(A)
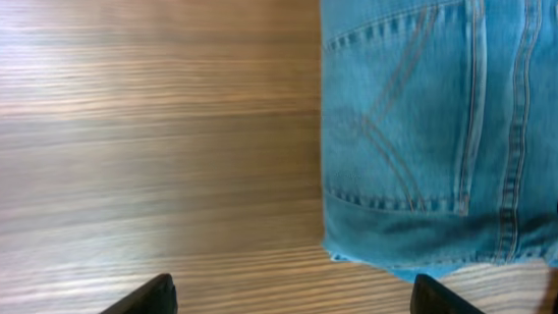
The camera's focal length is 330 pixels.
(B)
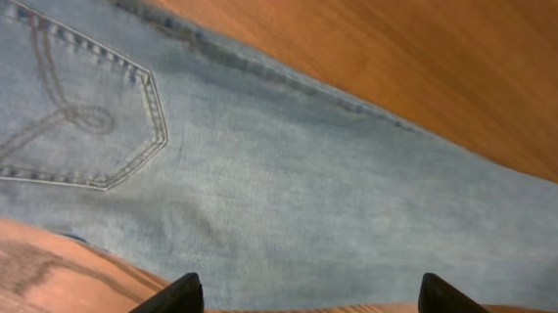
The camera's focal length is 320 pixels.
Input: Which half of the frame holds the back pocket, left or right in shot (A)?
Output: Right.
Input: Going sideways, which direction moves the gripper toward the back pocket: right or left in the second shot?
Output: Left.
